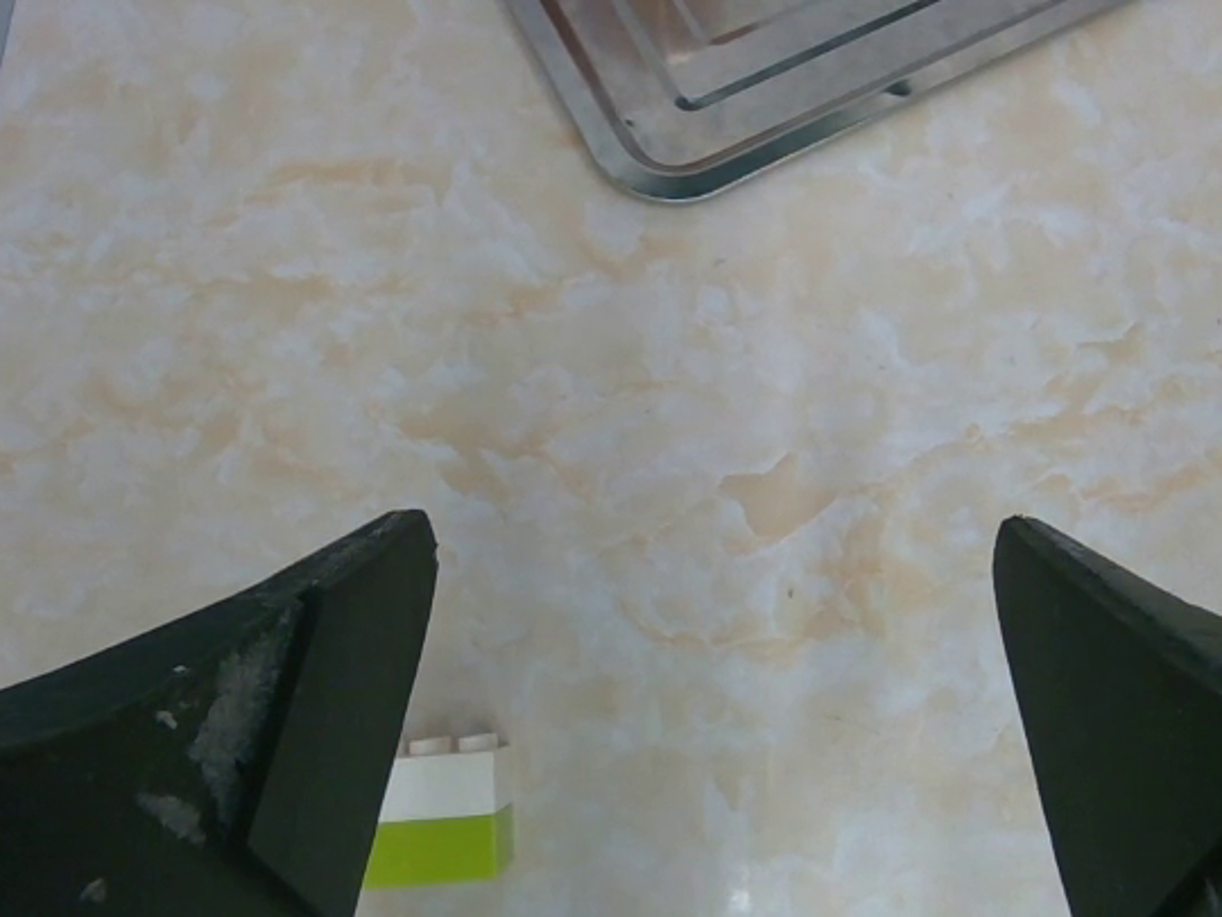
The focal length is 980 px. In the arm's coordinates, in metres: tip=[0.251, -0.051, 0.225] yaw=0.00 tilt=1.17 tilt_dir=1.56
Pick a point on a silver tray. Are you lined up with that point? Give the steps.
Silver tray: pixel (752, 7)
Spot straight below the gripper: (697, 646)
Error right in the image ~ 0.023 m
Error up in the image ~ 0.265 m
Image right, in the arm's axes = (cos(yaw), sin(yaw)) = (cos(0.00), sin(0.00)) = (1.000, 0.000)
Image up, in the arm's axes = (-sin(yaw), cos(yaw)) = (0.000, 1.000)
Move = error right * image right + error up * image up = 0.023 * (1.000, 0.000) + 0.265 * (0.000, 1.000) = (0.023, 0.265) m
Target = tip + move = (0.251, -0.051) + (0.023, 0.265) = (0.274, 0.214) m
Distance to move = sqrt(0.023**2 + 0.265**2) = 0.266 m
Lined up (within 0.02 m)? 0.266 >= 0.02, so no
